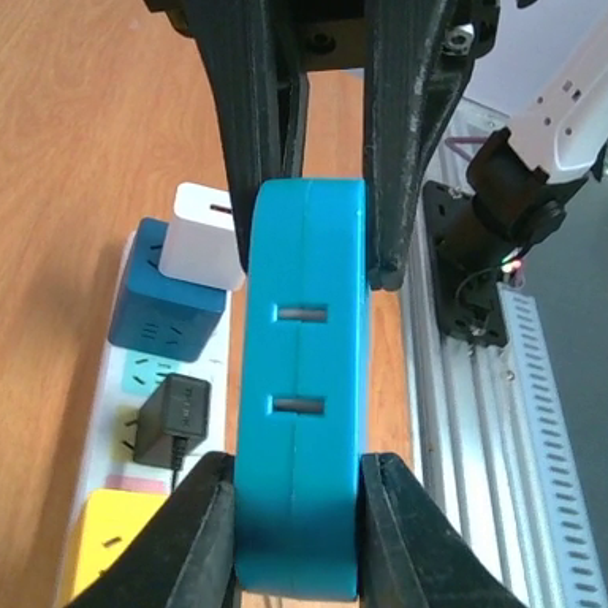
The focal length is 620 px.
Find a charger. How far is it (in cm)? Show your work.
Position in the image: (173, 415)
Edges: (147, 465), (199, 380)
Size in pixels = √((199 − 147)² + (465 − 380)²) = 100 px
Real size ≈ 5.6 cm
Distance = focal length × real size / size in pixels = 620 × 5.6 / 100 = 34.7 cm
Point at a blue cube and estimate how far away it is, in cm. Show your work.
Position in the image: (167, 319)
Edges: (122, 279), (225, 305)
Size in pixels = √((225 − 122)² + (305 − 279)²) = 106 px
Real size ≈ 6.0 cm
Distance = focal length × real size / size in pixels = 620 × 6.0 / 106 = 35.1 cm
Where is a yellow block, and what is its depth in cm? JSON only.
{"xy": [114, 516], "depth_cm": 26.9}
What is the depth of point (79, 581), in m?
0.249
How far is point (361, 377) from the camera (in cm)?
8.8
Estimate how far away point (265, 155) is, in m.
0.107
